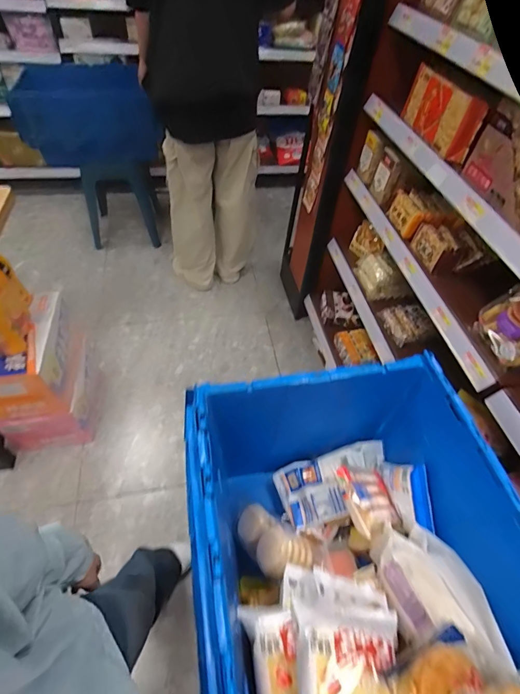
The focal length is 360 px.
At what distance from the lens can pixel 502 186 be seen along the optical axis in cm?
68.9

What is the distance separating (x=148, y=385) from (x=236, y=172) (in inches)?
39.66

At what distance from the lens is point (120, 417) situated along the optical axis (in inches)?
58.03

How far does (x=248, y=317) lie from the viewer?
1933 millimetres

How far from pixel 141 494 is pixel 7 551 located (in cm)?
114.5

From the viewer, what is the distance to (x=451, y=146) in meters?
0.815

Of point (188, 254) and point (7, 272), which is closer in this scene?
point (7, 272)

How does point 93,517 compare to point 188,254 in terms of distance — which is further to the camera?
point 188,254

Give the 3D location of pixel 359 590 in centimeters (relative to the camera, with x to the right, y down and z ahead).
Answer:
(14.6, 35.6, 52.6)

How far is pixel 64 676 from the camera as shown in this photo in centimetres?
27.9

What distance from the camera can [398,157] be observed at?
1.074 m

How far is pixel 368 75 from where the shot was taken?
110.4 centimetres

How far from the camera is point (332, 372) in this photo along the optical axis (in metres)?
0.612

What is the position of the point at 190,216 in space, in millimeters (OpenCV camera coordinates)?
(-343, -641, 1769)

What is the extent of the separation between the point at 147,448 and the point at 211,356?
0.511 metres

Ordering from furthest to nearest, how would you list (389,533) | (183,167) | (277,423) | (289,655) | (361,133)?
(183,167) → (361,133) → (277,423) → (389,533) → (289,655)

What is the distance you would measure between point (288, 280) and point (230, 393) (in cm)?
157.2

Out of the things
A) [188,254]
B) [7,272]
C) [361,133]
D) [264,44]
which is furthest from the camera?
[264,44]

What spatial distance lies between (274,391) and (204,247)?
57.88 inches

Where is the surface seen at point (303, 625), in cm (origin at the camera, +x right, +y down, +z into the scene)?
(5.3, 33.8, 43.8)

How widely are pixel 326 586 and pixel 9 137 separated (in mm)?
2803

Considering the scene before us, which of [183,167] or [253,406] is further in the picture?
[183,167]

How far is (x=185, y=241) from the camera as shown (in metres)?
1.949
